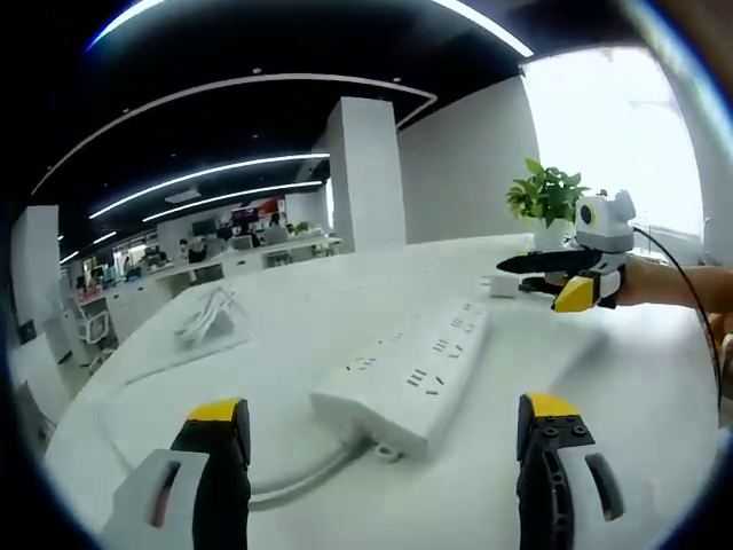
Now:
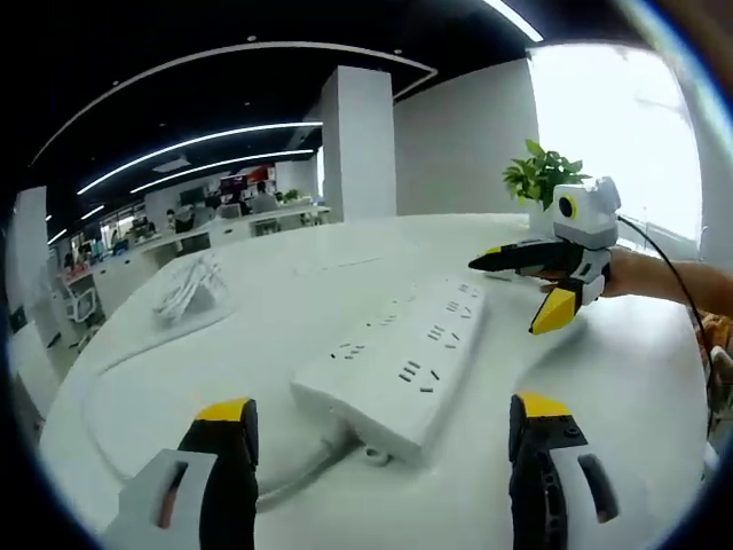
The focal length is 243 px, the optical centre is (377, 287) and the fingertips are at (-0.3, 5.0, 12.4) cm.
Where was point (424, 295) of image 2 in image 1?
[430, 314]
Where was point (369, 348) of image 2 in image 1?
[380, 360]
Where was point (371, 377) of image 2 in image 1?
[382, 383]
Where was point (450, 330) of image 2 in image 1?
[454, 343]
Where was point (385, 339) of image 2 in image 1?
[394, 352]
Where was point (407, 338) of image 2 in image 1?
[414, 351]
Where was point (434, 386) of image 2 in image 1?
[439, 390]
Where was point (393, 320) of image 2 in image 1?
[402, 336]
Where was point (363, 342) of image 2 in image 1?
[375, 355]
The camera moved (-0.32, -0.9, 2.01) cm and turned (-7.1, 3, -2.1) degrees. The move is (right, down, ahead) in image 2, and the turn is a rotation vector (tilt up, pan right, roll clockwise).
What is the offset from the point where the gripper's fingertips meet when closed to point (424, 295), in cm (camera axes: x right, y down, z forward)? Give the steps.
In image 1: (430, 314)
Lens distortion: too large to triangulate
Depth by eye ~ 22.6 cm
Right of the camera = (x - centre x) * depth / focal length = (424 - 377) * 22.6 / 243 = 4.4 cm
Down from the camera = (y - centre y) * depth / focal length = (295 - 287) * 22.6 / 243 = 0.7 cm
Offset = (right, down, depth) - fingertips = (4.4, 0.7, 22.6) - (-0.3, 5.0, 12.4) = (4.7, -4.3, 10.2) cm
If I closed now, would that point be between the fingertips? no
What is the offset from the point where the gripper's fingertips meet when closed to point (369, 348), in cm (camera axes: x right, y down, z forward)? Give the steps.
In image 1: (380, 360)
Lens distortion: small
Corrected for the turn = (380, 360) rotated by (7.1, -3, 2.1) degrees = (365, 328)
Parallax in y = 328 - 348 = -20 px
Pixels from centre = 328 - 287 = 41 px
Depth = (focal length * move down - pixels from centre * move ahead) / parallax = (243 * (-0.9) - 41 * 2.01) / (-20) = (-218.7 - 82.41) / (-20) = -301.11 / (-20) = 15.1 cm
Right of the camera = (x - centre x) * depth / focal length = (369 - 377) * 15.1 / 243 = -0.5 cm
Down from the camera = (y - centre y) * depth / focal length = (348 - 287) * 15.1 / 243 = 3.8 cm
Offset = (right, down, depth) - fingertips = (-0.5, 3.8, 15.1) - (-0.3, 5.0, 12.4) = (-0.2, -1.2, 2.7) cm
If I closed now, would that point be between the fingertips? no
